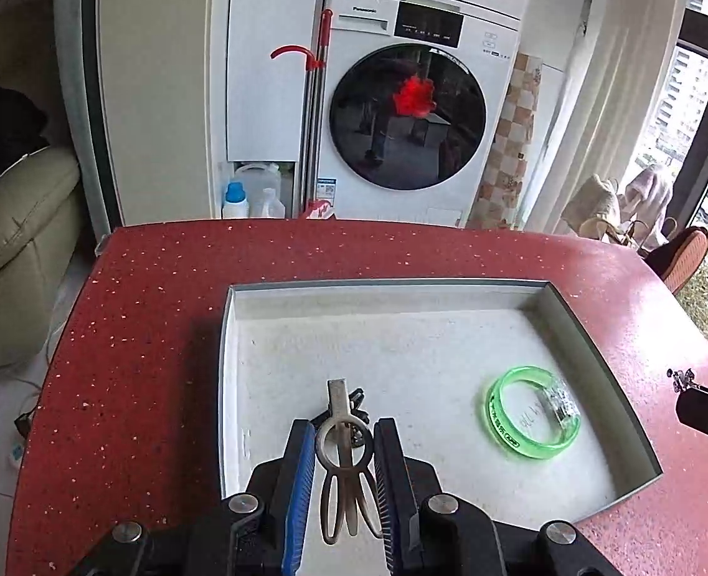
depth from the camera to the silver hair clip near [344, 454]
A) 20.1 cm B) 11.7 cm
B
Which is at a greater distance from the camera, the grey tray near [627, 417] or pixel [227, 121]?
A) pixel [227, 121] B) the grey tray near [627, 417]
A
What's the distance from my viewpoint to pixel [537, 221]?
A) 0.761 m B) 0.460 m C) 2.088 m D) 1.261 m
D
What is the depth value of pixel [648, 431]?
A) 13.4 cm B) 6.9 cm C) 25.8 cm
C
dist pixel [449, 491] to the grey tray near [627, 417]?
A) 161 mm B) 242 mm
A
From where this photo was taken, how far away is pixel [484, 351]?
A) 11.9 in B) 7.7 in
A
